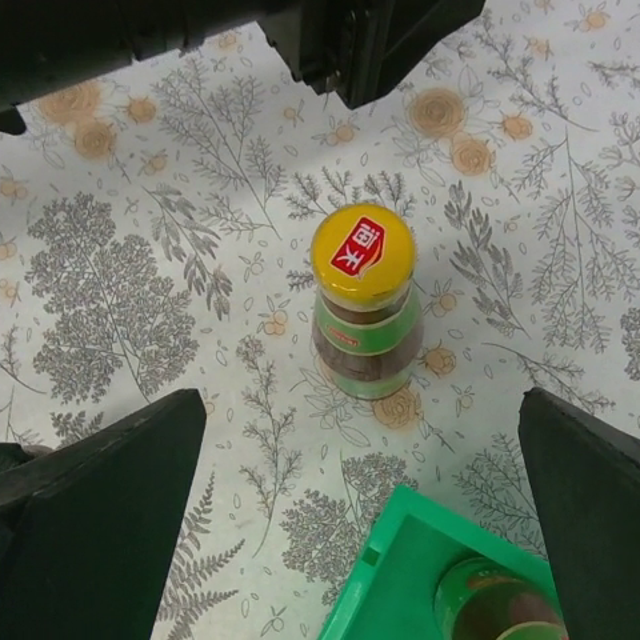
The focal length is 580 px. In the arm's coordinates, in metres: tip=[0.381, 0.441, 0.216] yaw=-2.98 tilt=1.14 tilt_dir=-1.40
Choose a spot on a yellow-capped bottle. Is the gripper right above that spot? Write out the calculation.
Yellow-capped bottle: at (370, 307)
Going straight down, the gripper lands at: (372, 445)
Gap right in the image ~ 0.003 m
Gap up in the image ~ 0.033 m
Image right, in the arm's axes = (cos(yaw), sin(yaw)) = (cos(-2.98), sin(-2.98)) = (-0.987, -0.161)
Image up, in the arm's axes = (-sin(yaw), cos(yaw)) = (0.161, -0.987)
Move = gap right * image right + gap up * image up = 0.003 * (-0.987, -0.161) + 0.033 * (0.161, -0.987) = (0.002, -0.033) m
Goal = tip + move = (0.381, 0.441) + (0.002, -0.033) = (0.383, 0.408) m
Length of the move = sqrt(0.002**2 + (-0.033)**2) = 0.033 m
Lined up (within 0.02 m)? 0.033 >= 0.02, so no
